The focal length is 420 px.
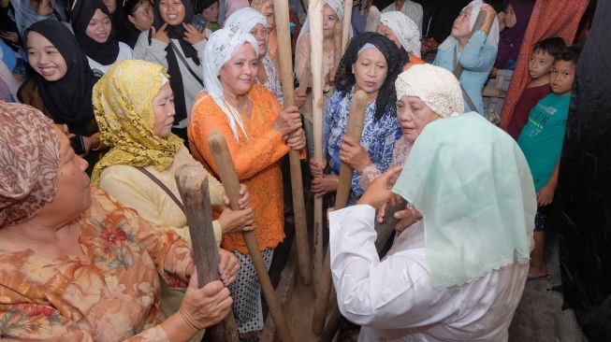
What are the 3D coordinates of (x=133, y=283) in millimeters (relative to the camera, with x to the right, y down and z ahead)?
(-608, 398, 1488)

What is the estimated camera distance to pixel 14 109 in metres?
1.18

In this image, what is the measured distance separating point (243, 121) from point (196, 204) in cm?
130

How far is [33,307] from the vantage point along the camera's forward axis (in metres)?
1.19

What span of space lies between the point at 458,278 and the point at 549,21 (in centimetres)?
373

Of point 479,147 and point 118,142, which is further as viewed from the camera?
point 118,142

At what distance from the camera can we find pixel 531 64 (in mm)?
3754

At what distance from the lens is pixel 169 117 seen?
2.08 metres

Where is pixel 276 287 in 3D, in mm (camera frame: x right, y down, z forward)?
(-233, 937, 3391)

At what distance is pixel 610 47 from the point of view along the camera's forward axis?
2.06 metres

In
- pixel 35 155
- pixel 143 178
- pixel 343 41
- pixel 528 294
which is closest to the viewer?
pixel 35 155

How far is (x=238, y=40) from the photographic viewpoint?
246 centimetres

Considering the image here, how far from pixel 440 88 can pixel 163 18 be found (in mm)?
2644

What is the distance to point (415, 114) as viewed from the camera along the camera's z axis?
2.28m

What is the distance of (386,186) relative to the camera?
1698 mm

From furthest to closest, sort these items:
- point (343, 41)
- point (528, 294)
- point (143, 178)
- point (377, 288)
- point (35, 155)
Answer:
point (528, 294)
point (343, 41)
point (143, 178)
point (377, 288)
point (35, 155)

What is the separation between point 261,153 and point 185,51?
179cm

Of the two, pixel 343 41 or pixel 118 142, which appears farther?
pixel 343 41

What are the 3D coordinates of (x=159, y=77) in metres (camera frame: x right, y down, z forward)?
(-0.71, -0.45, 2.04)

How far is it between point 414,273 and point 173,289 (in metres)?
1.17

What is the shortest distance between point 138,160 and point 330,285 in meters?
1.24

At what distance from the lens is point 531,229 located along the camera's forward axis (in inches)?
60.3

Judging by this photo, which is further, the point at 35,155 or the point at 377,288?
the point at 377,288
